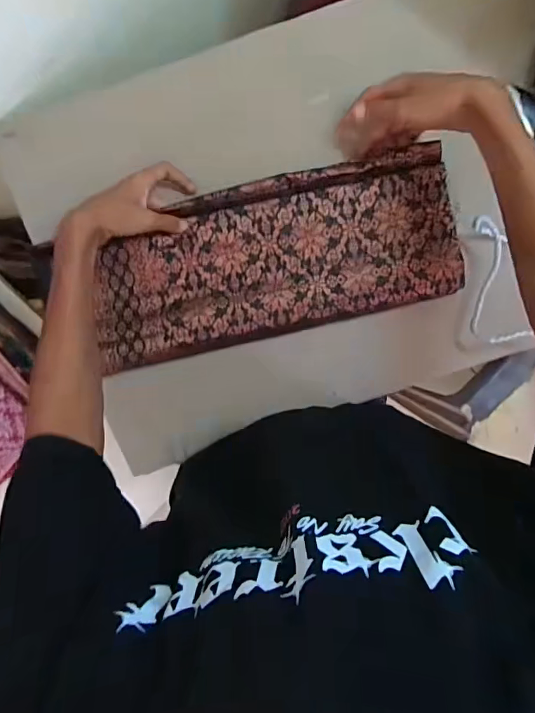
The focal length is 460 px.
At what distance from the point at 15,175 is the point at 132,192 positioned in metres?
0.205

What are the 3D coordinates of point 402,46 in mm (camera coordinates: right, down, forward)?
(190, -436, 650)

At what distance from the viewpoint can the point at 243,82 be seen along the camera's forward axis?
72.9 centimetres

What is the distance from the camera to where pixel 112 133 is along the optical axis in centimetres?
68.8

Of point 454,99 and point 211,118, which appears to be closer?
point 454,99

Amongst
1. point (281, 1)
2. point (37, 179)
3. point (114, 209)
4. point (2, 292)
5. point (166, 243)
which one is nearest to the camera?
point (114, 209)

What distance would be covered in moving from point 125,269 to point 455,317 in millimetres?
418

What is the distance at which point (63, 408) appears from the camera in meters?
0.415

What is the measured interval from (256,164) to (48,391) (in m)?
0.559

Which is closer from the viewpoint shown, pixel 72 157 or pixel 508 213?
pixel 508 213

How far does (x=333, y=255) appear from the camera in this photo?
567 mm

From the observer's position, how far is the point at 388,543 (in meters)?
0.294

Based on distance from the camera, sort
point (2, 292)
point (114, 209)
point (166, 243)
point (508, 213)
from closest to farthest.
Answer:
point (508, 213) < point (114, 209) < point (166, 243) < point (2, 292)

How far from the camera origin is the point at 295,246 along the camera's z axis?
22.25 inches

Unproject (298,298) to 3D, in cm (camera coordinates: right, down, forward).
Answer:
(3.9, -7.1, 56.7)

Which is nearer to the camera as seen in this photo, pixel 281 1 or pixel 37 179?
pixel 37 179

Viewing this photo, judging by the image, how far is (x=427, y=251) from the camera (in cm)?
55.5

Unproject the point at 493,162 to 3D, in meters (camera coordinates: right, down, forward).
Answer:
(0.203, -0.174, 0.416)

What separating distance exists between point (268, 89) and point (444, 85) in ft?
1.244

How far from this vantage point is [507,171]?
0.401 metres

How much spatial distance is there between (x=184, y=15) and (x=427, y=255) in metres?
0.502

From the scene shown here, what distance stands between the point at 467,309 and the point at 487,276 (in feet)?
0.152

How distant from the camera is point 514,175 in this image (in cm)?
39.2
